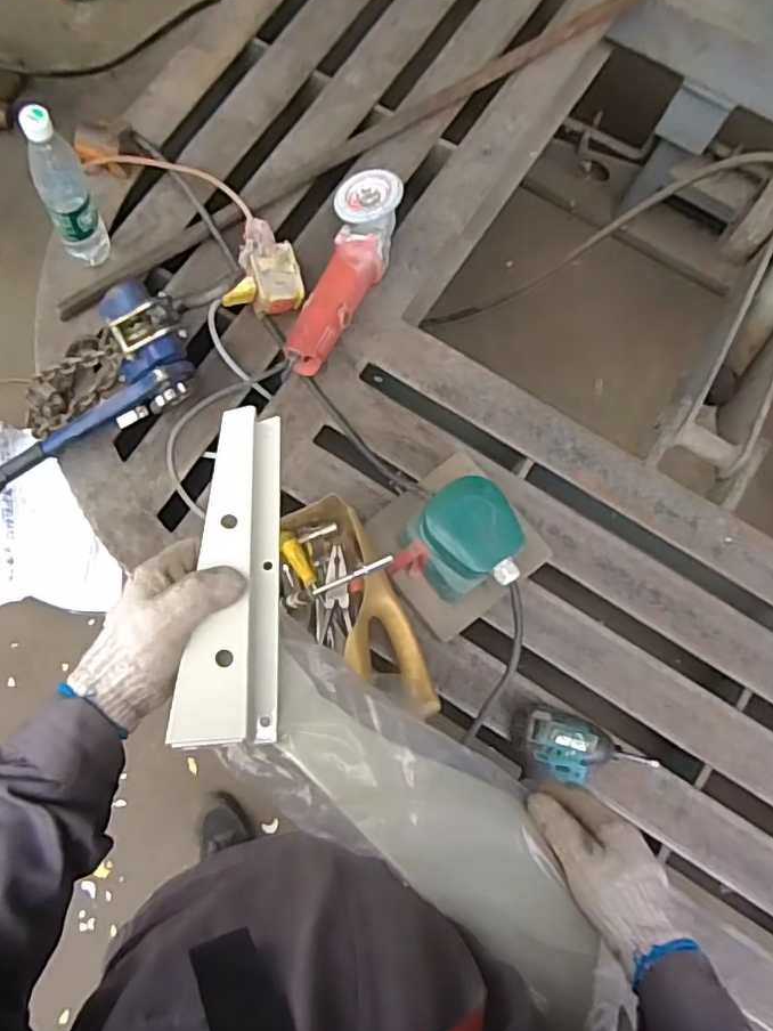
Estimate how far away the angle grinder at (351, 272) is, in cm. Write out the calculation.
Opposite edges: (380, 168), (312, 377)
Real size ≈ 30.1 cm
Size in the image = √((380 - 312)² + (377 - 168)²) = 220 px
Focal length ≈ 670 px
Depth = focal length × real size / size in the image = 670 × 30.1 / 220 = 91.7 cm
